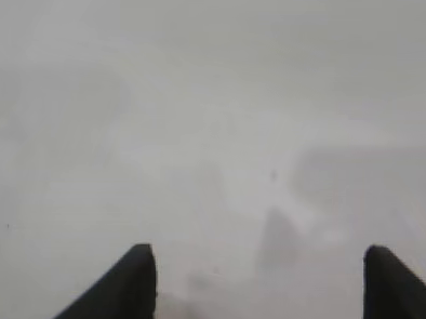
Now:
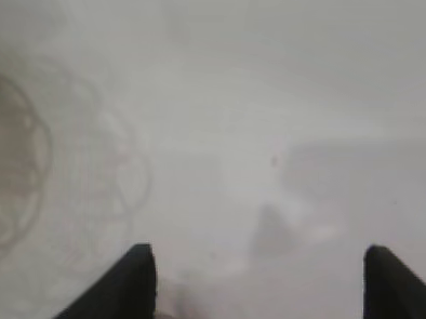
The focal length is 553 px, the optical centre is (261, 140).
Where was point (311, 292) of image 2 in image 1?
[315, 301]
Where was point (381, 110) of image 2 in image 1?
[380, 115]
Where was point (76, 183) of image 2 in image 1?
[75, 196]
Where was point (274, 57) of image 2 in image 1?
[271, 65]
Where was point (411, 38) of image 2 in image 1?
[408, 42]
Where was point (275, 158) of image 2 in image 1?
[275, 166]
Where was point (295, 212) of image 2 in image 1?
[297, 220]
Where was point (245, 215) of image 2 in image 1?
[247, 224]
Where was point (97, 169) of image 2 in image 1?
[97, 181]
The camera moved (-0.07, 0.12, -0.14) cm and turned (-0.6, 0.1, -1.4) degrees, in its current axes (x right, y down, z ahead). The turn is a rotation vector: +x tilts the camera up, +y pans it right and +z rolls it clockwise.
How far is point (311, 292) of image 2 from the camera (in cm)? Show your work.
In image 1: (315, 301)
Lens distortion: small
Corrected for the turn = (315, 301) rotated by (0.6, -0.1, 1.4) degrees = (310, 296)
Disparity in y = 296 - 292 = 4 px, too small to triangulate
Estimated depth ≈ 23.7 cm
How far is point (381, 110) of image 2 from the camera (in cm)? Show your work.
In image 1: (380, 115)
Lens distortion: small
Corrected for the turn = (380, 115) rotated by (0.6, -0.1, 1.4) degrees = (380, 112)
Disparity in y = 112 - 110 = 2 px, too small to triangulate
Estimated depth ≈ 24.9 cm
